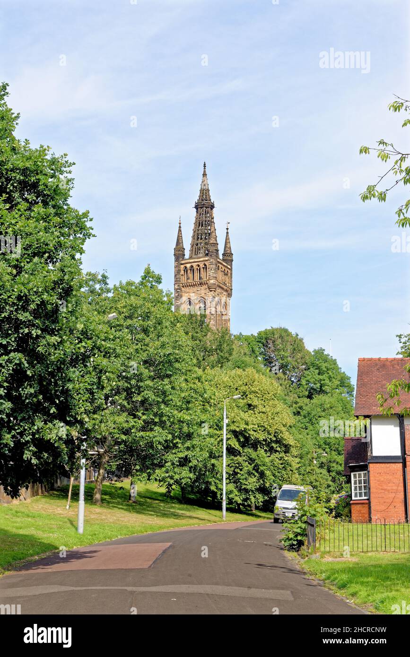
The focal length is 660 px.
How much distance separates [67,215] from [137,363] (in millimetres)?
19702

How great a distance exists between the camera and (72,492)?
140 feet

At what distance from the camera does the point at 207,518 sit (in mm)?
41000

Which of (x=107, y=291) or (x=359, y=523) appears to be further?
(x=107, y=291)

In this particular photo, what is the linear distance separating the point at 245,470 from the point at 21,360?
37.5 m

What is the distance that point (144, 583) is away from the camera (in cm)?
1268

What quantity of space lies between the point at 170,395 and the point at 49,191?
21299 mm

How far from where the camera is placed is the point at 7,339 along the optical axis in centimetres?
1379

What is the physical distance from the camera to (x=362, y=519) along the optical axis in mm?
34812

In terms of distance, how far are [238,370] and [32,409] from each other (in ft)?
138

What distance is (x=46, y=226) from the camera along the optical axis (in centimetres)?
1622

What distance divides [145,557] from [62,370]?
587cm

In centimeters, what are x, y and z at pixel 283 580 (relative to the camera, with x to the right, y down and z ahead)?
(167, 532, 1390)

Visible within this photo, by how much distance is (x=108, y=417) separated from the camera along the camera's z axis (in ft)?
102

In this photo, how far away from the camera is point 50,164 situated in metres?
17.2

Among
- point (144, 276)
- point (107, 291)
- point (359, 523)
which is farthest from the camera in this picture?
point (107, 291)

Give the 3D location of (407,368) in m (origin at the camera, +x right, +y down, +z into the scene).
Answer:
(3.40, 0.68, 11.04)

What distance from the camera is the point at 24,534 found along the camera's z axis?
22109 mm

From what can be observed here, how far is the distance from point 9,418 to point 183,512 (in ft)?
96.4

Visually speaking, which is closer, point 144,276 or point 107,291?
point 144,276

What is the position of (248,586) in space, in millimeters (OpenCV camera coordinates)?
(838, 4967, 12656)
